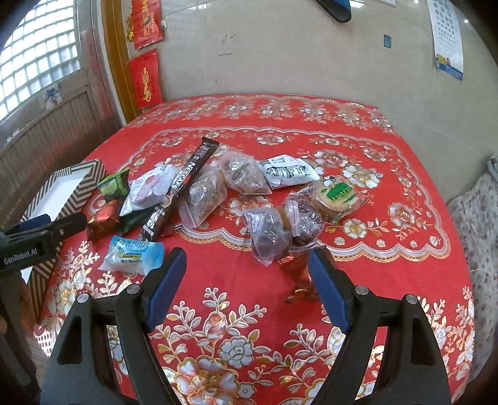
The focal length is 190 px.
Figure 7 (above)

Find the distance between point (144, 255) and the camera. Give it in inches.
6.2
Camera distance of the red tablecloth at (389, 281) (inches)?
5.5
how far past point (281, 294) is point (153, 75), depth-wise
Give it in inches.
17.4
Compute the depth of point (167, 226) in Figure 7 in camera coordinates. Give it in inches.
8.3
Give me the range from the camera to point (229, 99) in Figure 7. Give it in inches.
21.7
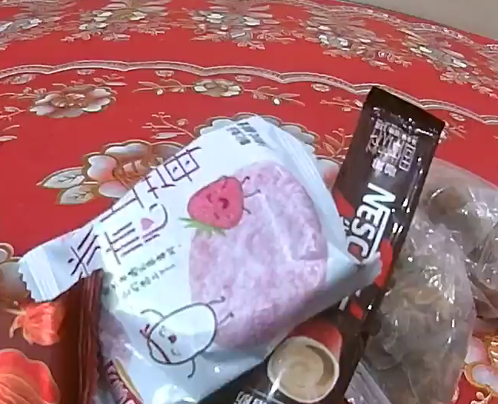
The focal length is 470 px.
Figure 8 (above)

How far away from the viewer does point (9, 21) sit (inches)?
16.6
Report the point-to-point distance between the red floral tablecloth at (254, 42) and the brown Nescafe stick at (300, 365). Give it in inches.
12.4
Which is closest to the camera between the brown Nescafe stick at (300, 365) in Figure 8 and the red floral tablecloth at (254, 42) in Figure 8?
brown Nescafe stick
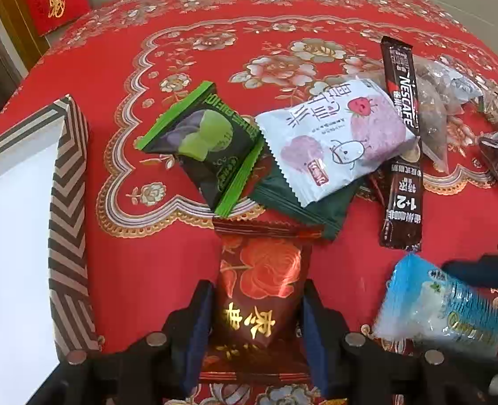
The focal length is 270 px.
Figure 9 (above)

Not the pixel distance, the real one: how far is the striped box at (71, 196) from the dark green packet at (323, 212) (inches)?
5.6
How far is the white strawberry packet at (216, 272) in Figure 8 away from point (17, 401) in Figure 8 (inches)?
1.9
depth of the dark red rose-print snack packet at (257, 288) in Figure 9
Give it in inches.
3.9
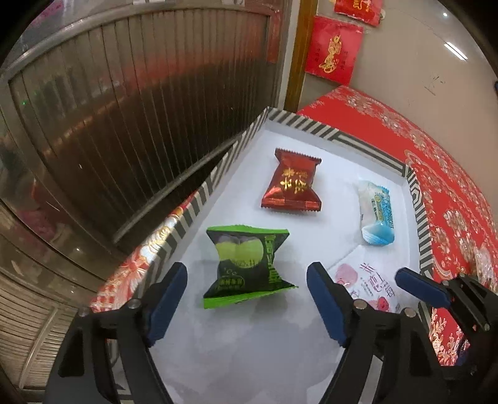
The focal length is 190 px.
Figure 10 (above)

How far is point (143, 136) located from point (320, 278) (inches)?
14.4
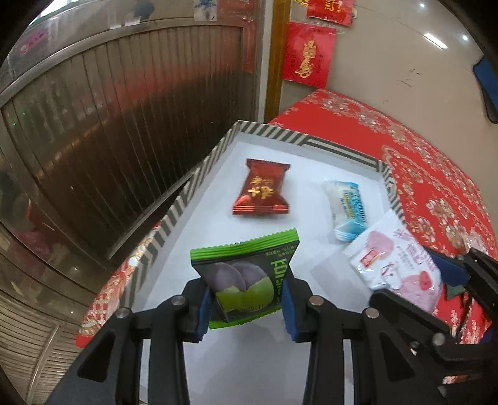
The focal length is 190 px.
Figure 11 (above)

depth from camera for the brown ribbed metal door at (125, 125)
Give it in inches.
10.9
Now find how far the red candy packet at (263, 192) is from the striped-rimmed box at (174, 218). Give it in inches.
3.3
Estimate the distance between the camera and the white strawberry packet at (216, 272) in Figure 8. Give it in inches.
3.9
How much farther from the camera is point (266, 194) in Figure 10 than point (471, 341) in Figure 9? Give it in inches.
3.2
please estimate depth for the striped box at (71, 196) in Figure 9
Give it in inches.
5.3
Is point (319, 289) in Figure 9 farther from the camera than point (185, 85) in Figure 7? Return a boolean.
False
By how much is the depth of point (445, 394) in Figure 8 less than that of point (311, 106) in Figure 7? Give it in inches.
13.9
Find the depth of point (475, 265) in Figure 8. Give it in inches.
5.7
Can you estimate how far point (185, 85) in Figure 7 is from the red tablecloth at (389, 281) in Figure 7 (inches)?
32.5
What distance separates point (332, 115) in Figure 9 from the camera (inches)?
5.3
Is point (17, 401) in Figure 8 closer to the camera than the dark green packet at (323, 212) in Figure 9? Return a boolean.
True
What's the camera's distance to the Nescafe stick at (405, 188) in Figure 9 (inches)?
5.3
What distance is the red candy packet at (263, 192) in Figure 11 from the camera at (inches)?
7.1
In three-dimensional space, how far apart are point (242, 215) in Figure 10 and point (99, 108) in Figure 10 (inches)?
11.0
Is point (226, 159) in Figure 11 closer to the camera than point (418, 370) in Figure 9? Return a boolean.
False
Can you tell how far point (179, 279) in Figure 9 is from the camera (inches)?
5.1
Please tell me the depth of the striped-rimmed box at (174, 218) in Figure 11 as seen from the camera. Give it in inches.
6.2
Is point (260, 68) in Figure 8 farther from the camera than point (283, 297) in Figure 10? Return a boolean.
True
